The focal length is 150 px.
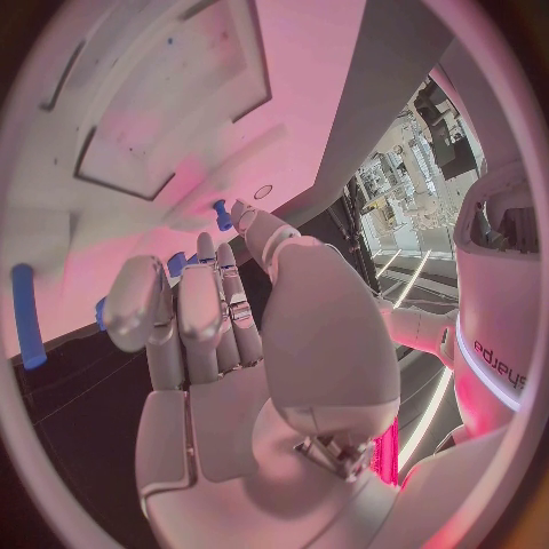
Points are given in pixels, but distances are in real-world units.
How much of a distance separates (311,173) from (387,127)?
0.143 m

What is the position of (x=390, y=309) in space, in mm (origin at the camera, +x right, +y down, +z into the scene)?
(370, 85, 380)

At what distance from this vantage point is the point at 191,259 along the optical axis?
19.6 centimetres

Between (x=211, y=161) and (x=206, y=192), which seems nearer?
(x=211, y=161)

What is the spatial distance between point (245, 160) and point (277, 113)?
3.5cm

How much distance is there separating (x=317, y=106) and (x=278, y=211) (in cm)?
18.9

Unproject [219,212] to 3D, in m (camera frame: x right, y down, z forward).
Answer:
(-0.042, -0.042, 0.124)

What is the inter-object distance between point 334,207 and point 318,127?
63.7 centimetres

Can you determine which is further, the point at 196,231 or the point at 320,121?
the point at 196,231

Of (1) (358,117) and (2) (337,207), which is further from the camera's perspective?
(2) (337,207)

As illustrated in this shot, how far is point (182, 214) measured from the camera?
4.39 inches

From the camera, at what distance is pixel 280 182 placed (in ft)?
0.549

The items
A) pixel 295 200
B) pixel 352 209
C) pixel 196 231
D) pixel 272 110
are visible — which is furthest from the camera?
pixel 352 209

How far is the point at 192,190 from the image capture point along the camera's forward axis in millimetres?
94

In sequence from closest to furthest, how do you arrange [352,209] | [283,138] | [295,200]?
[283,138] < [295,200] < [352,209]

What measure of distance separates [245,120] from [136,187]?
60 millimetres

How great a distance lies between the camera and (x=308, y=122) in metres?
0.096

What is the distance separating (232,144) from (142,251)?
0.366 feet

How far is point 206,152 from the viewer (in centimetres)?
7.1

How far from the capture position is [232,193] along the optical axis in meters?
0.128

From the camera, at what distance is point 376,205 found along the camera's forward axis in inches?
109.08

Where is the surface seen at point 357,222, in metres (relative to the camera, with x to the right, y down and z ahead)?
(0.396, -0.185, 0.611)

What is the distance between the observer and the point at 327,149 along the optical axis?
0.502 feet
